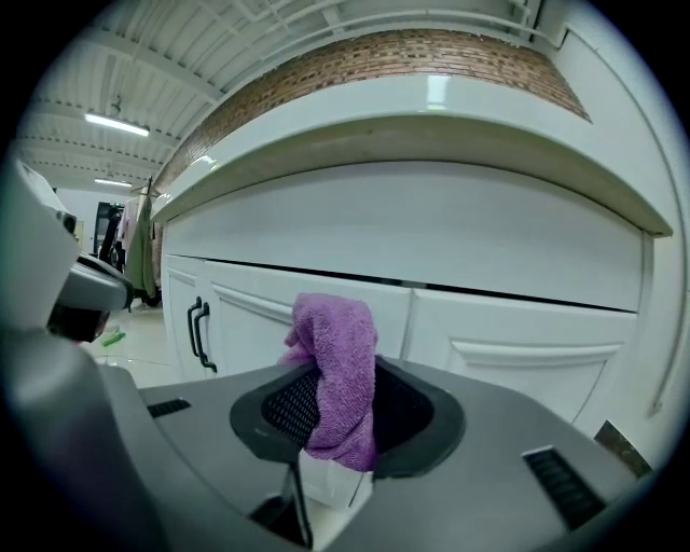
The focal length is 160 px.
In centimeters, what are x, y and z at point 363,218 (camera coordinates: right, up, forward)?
(1.1, 4.2, 11.3)

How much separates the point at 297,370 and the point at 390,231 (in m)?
0.104

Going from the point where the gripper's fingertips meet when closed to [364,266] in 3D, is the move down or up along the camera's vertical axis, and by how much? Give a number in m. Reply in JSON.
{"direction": "up", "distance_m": 0.060}

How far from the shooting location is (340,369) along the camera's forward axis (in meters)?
0.080

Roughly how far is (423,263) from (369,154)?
8.5 cm

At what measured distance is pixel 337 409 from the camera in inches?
3.00

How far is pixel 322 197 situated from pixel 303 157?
3.6 centimetres

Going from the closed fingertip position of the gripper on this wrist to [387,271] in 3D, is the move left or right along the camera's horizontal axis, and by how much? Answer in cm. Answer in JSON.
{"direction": "right", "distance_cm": 3.4}

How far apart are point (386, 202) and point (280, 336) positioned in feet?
0.496

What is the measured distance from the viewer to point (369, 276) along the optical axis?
114 mm

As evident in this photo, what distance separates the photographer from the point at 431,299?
3.88 inches

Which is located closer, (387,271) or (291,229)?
(387,271)

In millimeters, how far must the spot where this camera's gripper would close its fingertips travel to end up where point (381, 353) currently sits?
31

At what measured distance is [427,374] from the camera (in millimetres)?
75

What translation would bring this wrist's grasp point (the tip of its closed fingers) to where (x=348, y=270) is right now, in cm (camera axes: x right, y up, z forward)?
(0.8, 5.8, 1.2)

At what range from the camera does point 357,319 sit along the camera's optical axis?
0.304 ft

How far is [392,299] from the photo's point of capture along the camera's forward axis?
0.108m

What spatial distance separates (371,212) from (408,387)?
4.28 inches

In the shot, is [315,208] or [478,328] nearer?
[478,328]

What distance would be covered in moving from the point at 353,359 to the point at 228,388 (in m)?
0.061

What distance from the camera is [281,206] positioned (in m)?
0.139

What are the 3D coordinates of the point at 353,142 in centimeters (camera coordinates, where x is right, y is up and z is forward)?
(0.3, 8.8, 9.0)

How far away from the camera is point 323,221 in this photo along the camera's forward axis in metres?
0.124

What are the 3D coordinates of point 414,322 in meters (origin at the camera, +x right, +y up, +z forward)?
(0.044, -0.031, 0.103)

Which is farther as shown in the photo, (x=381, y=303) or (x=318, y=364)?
(x=381, y=303)
